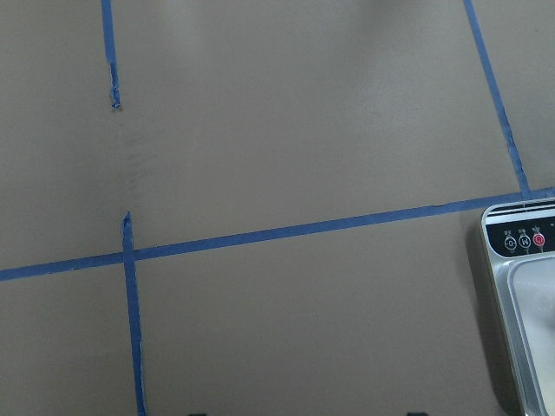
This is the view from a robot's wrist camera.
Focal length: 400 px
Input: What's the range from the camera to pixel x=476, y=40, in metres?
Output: 0.448
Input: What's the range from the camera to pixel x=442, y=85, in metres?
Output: 0.434
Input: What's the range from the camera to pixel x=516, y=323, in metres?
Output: 0.354
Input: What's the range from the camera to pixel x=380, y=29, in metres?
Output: 0.443
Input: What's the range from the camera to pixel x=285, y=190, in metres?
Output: 0.400
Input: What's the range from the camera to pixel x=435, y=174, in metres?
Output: 0.413
